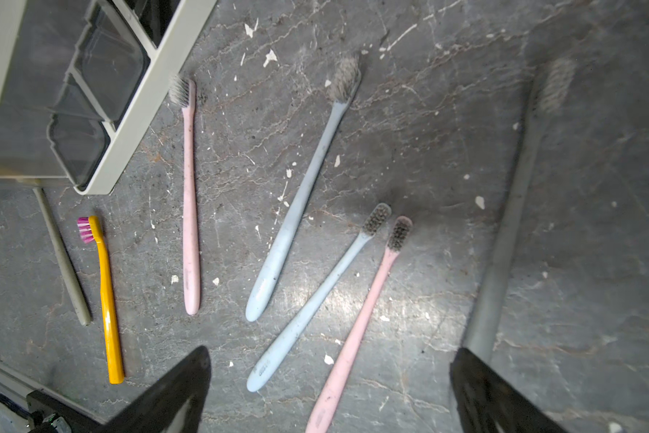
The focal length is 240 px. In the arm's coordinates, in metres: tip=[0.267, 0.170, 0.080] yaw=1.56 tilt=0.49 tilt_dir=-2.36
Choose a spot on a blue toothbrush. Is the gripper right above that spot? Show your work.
Blue toothbrush: pixel (311, 309)
Where the gripper would land: (374, 290)
Error right in the picture ~ -0.044 m
Error up in the picture ~ -0.019 m
Picture right, in the arm's axes = (cos(yaw), sin(yaw)) = (cos(1.56), sin(1.56)) = (0.011, 1.000)
Picture up, in the arm's axes = (-sin(yaw), cos(yaw)) = (-1.000, 0.011)
Move = error right * picture right + error up * picture up = -0.044 * (0.011, 1.000) + (-0.019) * (-1.000, 0.011) = (0.019, -0.044) m
Target = tip + move = (0.267, 0.170) + (0.019, -0.044) = (0.286, 0.126) m
Length of the move = sqrt(0.019**2 + (-0.044)**2) = 0.048 m
Lined up (within 0.02 m)? 0.048 >= 0.02, so no
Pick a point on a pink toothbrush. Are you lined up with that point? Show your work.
Pink toothbrush: pixel (361, 320)
Where the gripper would land: (374, 290)
Error right in the picture ~ -0.008 m
Error up in the picture ~ -0.021 m
Picture right, in the arm's axes = (cos(yaw), sin(yaw)) = (cos(1.56), sin(1.56)) = (0.011, 1.000)
Picture up, in the arm's axes = (-sin(yaw), cos(yaw)) = (-1.000, 0.011)
Move = error right * picture right + error up * picture up = -0.008 * (0.011, 1.000) + (-0.021) * (-1.000, 0.011) = (0.021, -0.008) m
Target = tip + move = (0.267, 0.170) + (0.021, -0.008) = (0.288, 0.162) m
Length of the move = sqrt(0.021**2 + (-0.008)**2) = 0.022 m
Lined up (within 0.02 m)? 0.022 >= 0.02, so no
